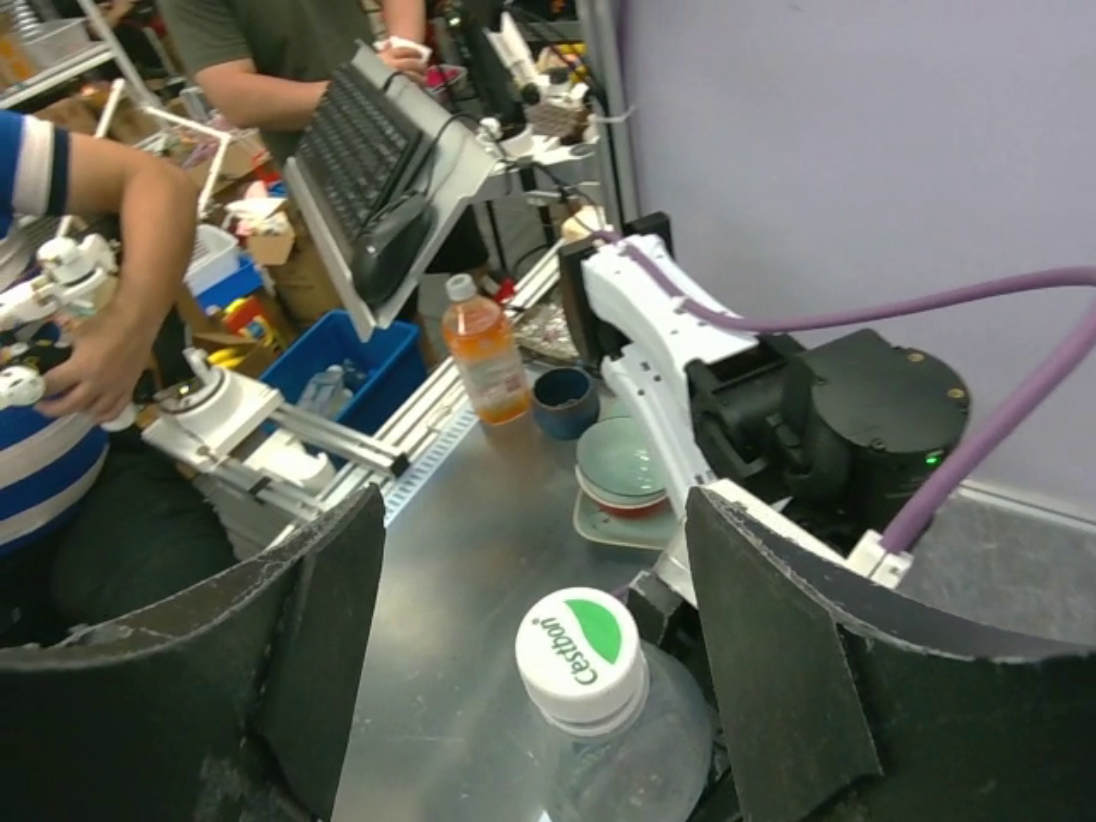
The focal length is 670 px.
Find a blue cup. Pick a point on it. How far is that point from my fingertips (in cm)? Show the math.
Where the fingertips would meet: pixel (536, 506), depth ≈ 14.9 cm
Blue cup: pixel (562, 403), depth ≈ 86.2 cm
Forward = object depth - fingertip depth = 86.2 - 14.9 = 71.3 cm
Right of the fingertips ≈ 2.4 cm
Down from the fingertips ≈ -3.2 cm
Distance = √(forward² + right² + down²) = √(71.3² + 2.4² + (-3.2)²) = 71.4 cm
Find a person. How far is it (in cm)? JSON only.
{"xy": [86, 343], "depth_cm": 70.9}
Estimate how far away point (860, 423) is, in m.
0.25
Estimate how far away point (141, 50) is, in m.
3.81
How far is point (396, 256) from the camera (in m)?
0.56
